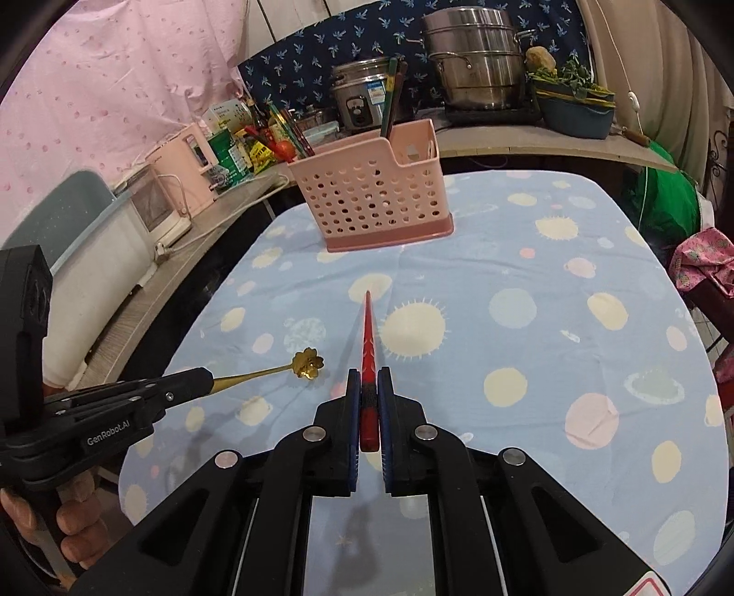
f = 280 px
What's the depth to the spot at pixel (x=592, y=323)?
7.9 inches
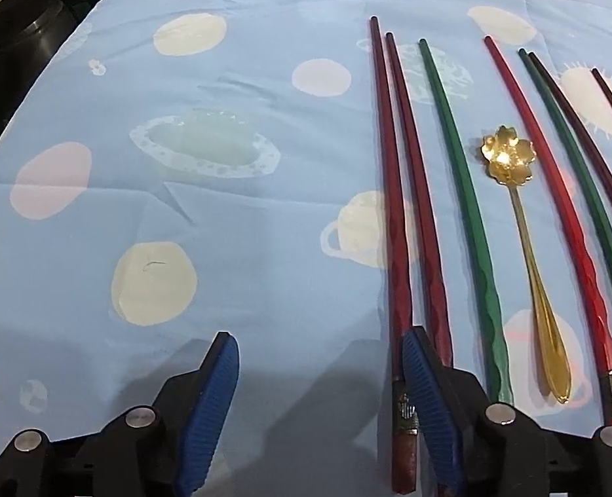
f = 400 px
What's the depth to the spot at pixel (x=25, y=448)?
2.4 inches
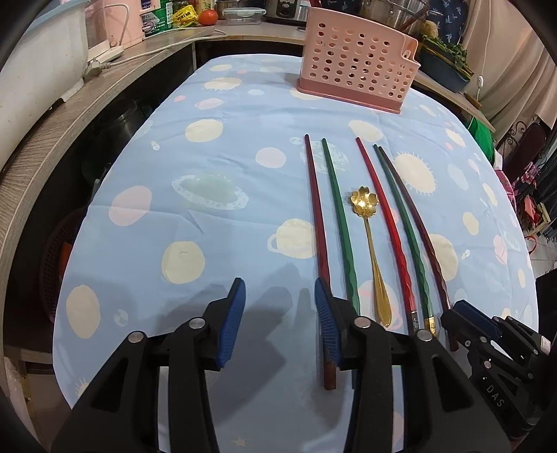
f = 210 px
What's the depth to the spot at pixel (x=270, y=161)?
7.9 inches
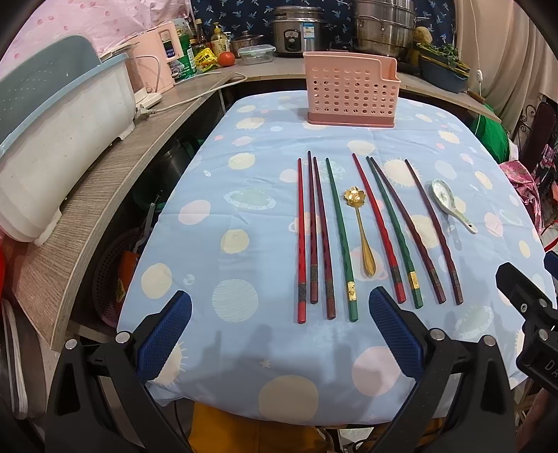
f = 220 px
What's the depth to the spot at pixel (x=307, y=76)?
12.8 inches
